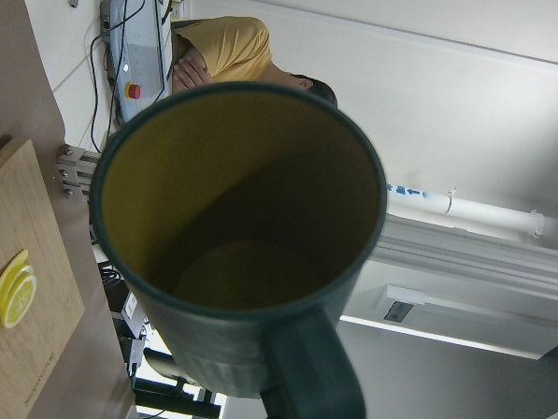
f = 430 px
what's the gap in depth from the spot at pixel (306, 121) to the spot at pixel (518, 81)
In meters, please. Number only. 2.16
What distance is the spot at pixel (266, 10) from the camera at? In meters, please. Number only. 2.29
How far is the spot at pixel (518, 81) located from the spot at pixel (426, 136)? In meters, please. Number only. 0.55
Distance from camera to the spot at pixel (294, 278): does it exceed 0.08 m? Yes.
Tell me the distance between the spot at pixel (479, 152) and the spot at pixel (124, 151). In meters, please. Number only. 2.83
